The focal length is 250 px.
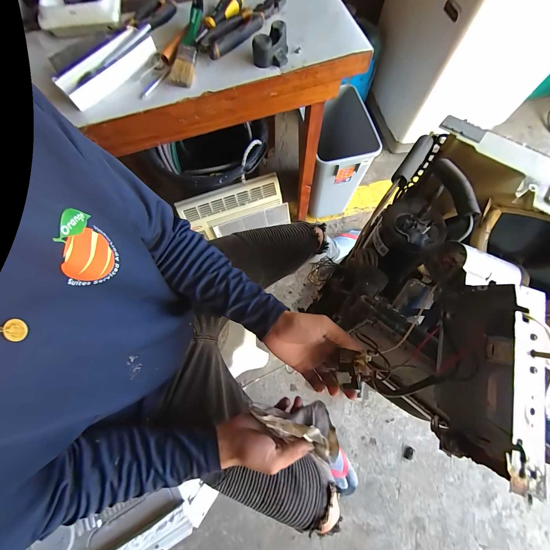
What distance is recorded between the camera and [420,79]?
1.101 metres

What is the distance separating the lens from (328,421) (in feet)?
1.387

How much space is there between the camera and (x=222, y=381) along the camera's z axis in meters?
0.509

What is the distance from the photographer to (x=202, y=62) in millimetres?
482

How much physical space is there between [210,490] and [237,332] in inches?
21.36

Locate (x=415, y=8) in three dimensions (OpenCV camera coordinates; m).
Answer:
(0.519, -0.985, 0.933)

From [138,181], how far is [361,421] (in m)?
1.042

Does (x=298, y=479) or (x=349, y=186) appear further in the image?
(x=349, y=186)

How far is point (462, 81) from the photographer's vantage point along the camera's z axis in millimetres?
1063

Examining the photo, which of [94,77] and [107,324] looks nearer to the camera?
[107,324]

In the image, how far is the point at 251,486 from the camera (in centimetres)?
44.1

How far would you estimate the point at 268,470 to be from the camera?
36.9 cm

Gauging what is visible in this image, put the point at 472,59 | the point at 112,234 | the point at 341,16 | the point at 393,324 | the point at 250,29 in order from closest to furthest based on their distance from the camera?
the point at 112,234
the point at 393,324
the point at 250,29
the point at 341,16
the point at 472,59

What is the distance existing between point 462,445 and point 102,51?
0.851 metres

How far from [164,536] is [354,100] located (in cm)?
139.6

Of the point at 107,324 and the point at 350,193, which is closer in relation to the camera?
the point at 107,324

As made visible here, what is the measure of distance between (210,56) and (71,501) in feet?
2.398

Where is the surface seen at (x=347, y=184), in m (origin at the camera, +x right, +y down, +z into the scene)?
(0.277, -0.346, 0.971)

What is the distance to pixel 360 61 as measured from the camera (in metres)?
0.495

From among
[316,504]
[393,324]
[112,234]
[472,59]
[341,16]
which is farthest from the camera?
[472,59]

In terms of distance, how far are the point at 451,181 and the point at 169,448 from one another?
0.582m

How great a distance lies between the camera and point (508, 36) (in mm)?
881

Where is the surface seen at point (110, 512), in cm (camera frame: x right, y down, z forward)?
(-43.4, 62.5, 66.5)
